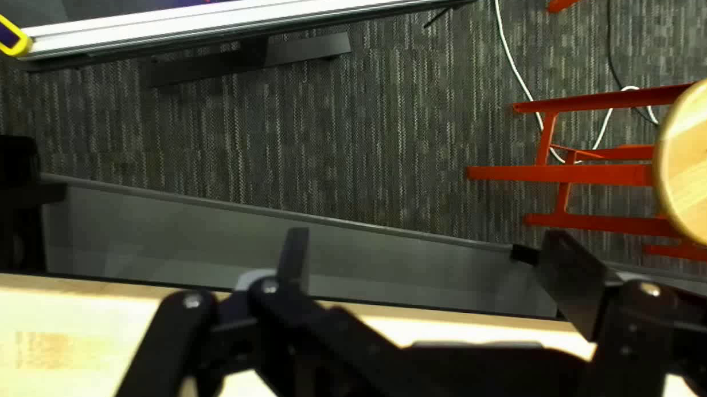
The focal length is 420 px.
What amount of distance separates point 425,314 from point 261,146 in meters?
0.986

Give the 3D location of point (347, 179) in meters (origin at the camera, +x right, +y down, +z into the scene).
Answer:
(-0.018, -0.060, 1.324)

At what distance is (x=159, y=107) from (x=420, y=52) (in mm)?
807

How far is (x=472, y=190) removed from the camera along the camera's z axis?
1.410 m

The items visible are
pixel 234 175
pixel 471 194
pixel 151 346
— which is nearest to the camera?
pixel 151 346

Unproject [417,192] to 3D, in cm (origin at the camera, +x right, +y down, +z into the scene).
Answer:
(20.9, -2.1, 137.2)

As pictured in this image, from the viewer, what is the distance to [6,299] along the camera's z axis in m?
0.293

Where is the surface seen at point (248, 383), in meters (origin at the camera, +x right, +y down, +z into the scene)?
(-0.083, 0.147, 0.331)

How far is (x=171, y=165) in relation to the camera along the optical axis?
122.5 cm

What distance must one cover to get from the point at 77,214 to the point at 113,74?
1.347ft

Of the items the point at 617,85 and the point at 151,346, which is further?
the point at 617,85

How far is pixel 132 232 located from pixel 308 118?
0.616 m

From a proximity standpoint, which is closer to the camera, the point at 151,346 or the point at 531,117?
the point at 151,346

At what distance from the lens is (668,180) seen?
75.3 centimetres

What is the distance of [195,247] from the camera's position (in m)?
1.251

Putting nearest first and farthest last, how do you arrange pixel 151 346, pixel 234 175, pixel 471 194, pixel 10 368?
pixel 151 346 → pixel 10 368 → pixel 234 175 → pixel 471 194

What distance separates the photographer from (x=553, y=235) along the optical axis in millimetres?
152

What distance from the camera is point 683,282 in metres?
1.538

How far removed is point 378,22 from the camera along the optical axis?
1305 millimetres

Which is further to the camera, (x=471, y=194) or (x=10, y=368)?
(x=471, y=194)

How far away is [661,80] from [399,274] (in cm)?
118.3

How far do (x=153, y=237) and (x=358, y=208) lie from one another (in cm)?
61.6

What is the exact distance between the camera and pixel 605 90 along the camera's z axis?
1.478 metres
